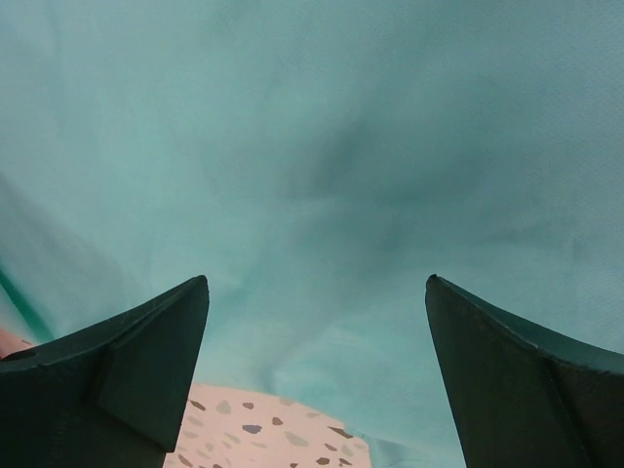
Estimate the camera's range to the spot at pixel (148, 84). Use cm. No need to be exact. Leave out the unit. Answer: 17
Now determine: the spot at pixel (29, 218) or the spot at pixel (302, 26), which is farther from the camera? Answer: spot at pixel (29, 218)
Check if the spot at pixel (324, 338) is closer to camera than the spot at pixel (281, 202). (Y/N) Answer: N
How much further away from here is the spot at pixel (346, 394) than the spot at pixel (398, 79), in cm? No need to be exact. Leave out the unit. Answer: 10
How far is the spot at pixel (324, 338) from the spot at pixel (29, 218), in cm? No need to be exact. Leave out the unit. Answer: 21
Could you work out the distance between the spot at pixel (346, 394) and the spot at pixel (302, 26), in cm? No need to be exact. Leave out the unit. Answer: 21
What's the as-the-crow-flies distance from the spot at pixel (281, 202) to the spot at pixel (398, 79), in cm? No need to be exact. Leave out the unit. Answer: 8
